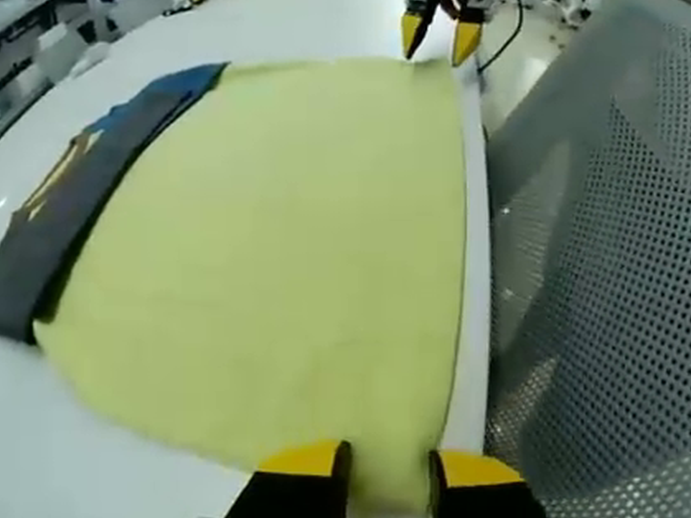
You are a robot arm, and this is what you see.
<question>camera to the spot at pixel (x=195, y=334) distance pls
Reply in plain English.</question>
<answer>The spot at pixel (x=195, y=334) sits 15.4 cm from the camera.</answer>
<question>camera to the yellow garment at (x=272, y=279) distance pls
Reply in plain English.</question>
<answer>The yellow garment at (x=272, y=279) sits 16.9 cm from the camera.</answer>
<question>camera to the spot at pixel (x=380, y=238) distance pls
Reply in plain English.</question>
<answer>The spot at pixel (x=380, y=238) sits 17.9 cm from the camera.</answer>
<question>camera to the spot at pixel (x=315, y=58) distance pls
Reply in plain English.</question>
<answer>The spot at pixel (x=315, y=58) sits 35.1 cm from the camera.</answer>
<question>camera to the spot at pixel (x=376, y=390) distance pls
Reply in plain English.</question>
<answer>The spot at pixel (x=376, y=390) sits 13.2 cm from the camera.</answer>
